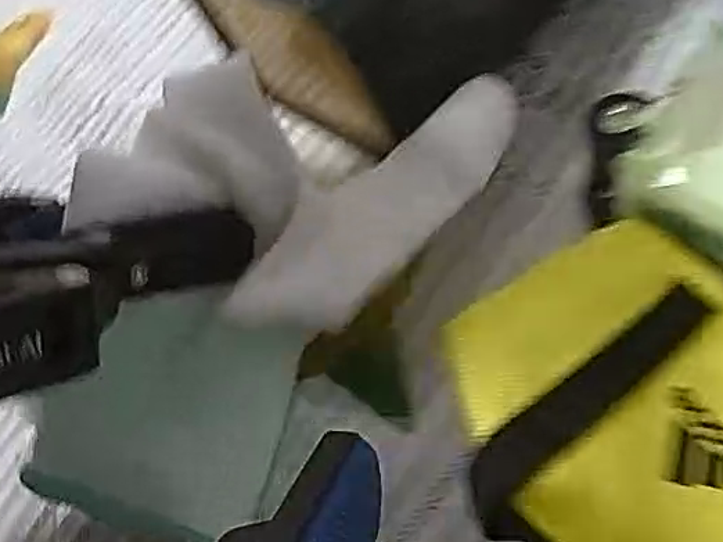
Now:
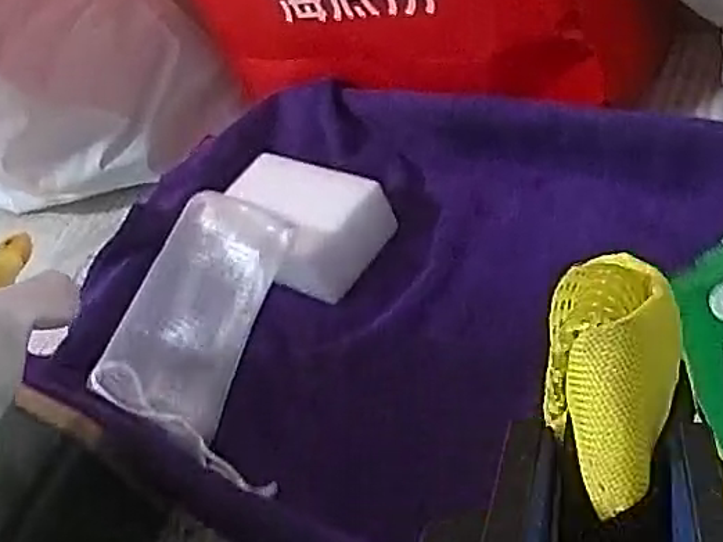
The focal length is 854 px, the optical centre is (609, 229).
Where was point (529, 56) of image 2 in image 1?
out of view
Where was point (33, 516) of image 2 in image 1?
out of view
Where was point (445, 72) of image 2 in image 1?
out of view
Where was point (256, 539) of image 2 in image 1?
out of view
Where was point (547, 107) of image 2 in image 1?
out of view
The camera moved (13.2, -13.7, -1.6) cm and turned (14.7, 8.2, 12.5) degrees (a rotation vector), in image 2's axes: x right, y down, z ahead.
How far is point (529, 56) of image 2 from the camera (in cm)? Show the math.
In image 1: out of view, so can't triangulate
Estimated depth ≈ 37.0 cm
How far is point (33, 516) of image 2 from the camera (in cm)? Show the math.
In image 1: out of view, so can't triangulate
Estimated depth ≈ 23.5 cm
